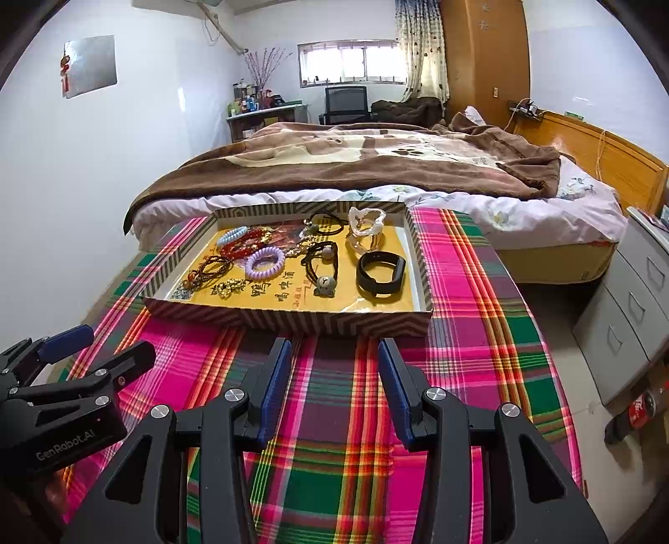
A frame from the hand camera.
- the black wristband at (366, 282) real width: 0.050 meters
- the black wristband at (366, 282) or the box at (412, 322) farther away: The black wristband
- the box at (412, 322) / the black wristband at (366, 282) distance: 0.073 meters
